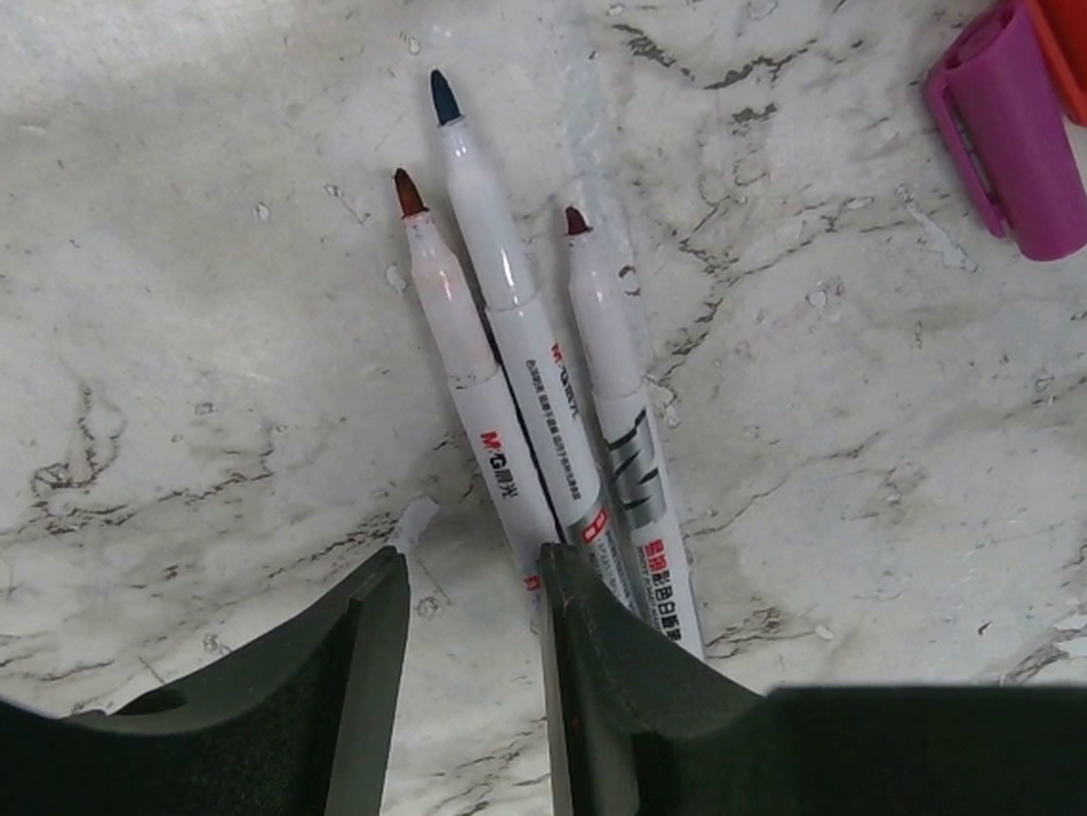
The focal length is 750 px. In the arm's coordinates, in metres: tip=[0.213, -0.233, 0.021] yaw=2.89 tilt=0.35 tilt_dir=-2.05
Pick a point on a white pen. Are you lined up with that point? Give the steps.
White pen: at (618, 382)
Where the gripper would land: (470, 533)
Offset right in the image ≈ 0.026 m
Offset up in the image ≈ 0.038 m
Image right, in the arm's axes = (cos(yaw), sin(yaw)) = (cos(2.89), sin(2.89)) = (-0.969, 0.249)
Image up, in the arm's axes = (-sin(yaw), cos(yaw)) = (-0.249, -0.969)
Move = offset right · image right + offset up · image up = 0.026 · (-0.969, 0.249) + 0.038 · (-0.249, -0.969) = (-0.035, -0.030) m
New position = tip + move = (0.213, -0.233) + (-0.035, -0.030) = (0.178, -0.263) m
Distance to move = √((-0.035)² + (-0.030)²) = 0.046 m
Lined up (within 0.02 m)? 0.046 ≥ 0.02, so no
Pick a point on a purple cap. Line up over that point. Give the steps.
Purple cap: at (990, 94)
Where the gripper would land: (470, 533)
Offset right in the image ≈ 0.079 m
Offset up in the image ≈ 0.083 m
Image right, in the arm's axes = (cos(yaw), sin(yaw)) = (cos(2.89), sin(2.89)) = (-0.969, 0.249)
Image up, in the arm's axes = (-sin(yaw), cos(yaw)) = (-0.249, -0.969)
Move = offset right · image right + offset up · image up = 0.079 · (-0.969, 0.249) + 0.083 · (-0.249, -0.969) = (-0.097, -0.061) m
New position = tip + move = (0.213, -0.233) + (-0.097, -0.061) = (0.116, -0.294) m
Distance to move = √((-0.097)² + (-0.061)²) = 0.115 m
Lined up already (within 0.02 m)? 0.115 ≥ 0.02, so no
